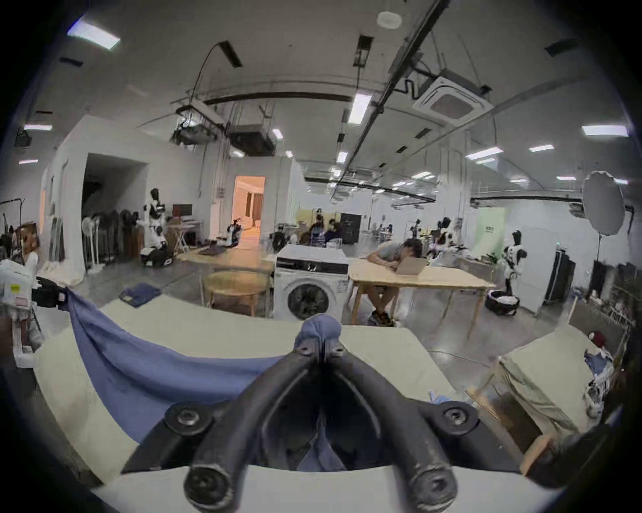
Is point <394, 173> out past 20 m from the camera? no
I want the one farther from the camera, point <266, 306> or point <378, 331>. point <266, 306>
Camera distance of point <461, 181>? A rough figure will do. 5.1 m
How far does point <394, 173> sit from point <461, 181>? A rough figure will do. 3.2 m
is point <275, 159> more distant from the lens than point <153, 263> yes
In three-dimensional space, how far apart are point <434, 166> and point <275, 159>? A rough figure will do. 6.2 m
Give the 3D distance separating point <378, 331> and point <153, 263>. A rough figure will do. 4.0 m
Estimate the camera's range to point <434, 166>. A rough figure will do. 6.3 m
